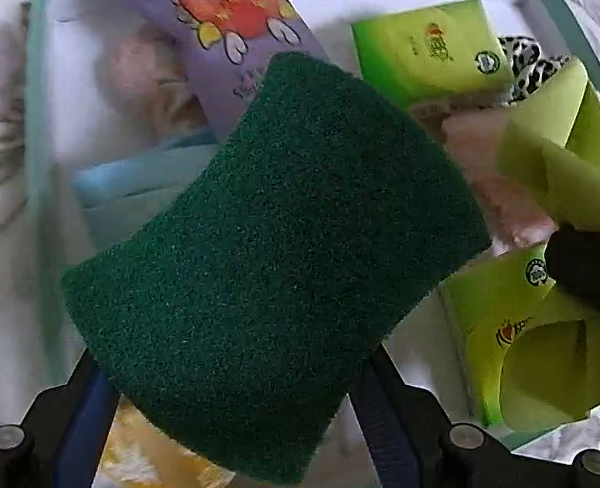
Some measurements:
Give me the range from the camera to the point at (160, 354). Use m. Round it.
roughly 0.10m
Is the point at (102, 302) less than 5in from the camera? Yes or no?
yes
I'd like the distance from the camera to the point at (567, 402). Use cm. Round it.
roughly 14cm
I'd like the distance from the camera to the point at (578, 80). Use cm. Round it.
roughly 15cm
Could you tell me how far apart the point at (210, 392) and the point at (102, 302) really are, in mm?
roughly 31mm
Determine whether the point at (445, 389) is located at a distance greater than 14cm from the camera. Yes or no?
yes
